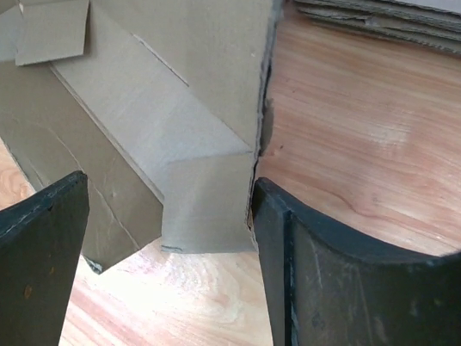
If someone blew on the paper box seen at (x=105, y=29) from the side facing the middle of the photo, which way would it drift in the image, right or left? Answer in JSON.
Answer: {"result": "left"}
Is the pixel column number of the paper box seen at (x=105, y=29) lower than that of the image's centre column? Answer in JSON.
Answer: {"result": "yes"}
